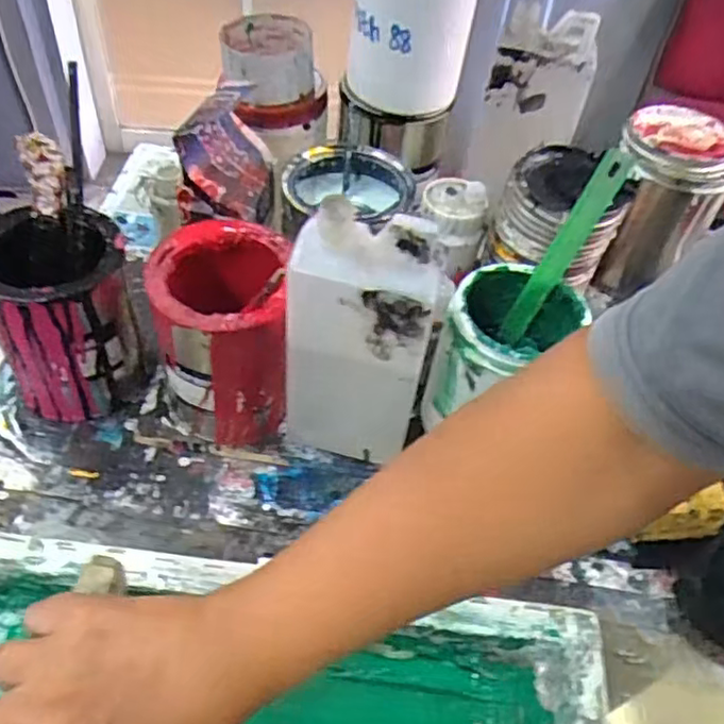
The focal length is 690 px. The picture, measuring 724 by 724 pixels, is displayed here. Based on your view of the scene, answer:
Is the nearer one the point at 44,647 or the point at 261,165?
the point at 44,647

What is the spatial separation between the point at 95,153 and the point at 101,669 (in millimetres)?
2135

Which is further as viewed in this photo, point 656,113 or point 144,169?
point 144,169

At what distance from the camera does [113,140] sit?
222.3 cm

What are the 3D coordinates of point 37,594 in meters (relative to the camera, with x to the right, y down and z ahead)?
(-0.220, 0.158, 0.463)

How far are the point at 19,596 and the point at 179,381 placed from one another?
0.182 meters

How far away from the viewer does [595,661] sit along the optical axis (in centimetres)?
44.7

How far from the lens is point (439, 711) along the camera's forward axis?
0.446 m

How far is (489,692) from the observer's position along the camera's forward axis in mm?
461

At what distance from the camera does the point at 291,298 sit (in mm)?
442

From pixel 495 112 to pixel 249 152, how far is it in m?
0.248

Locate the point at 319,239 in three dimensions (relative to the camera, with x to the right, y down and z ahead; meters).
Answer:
(-0.026, -0.073, 0.418)

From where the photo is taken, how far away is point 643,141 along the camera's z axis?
0.663m

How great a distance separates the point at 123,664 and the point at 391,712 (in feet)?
0.650

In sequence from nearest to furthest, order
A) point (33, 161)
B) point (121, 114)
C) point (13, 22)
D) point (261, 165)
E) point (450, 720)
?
point (450, 720)
point (33, 161)
point (261, 165)
point (13, 22)
point (121, 114)

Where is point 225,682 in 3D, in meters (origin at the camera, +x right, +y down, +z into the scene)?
(-0.063, 0.148, 0.316)

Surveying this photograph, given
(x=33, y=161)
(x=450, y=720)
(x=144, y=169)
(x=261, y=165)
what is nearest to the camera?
(x=450, y=720)

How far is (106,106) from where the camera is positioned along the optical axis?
215.2cm

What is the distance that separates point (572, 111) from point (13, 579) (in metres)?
0.619

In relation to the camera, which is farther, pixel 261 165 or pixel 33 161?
pixel 261 165

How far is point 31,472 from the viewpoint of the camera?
548 millimetres

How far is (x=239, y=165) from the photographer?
0.586 m

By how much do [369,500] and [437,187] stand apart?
400mm
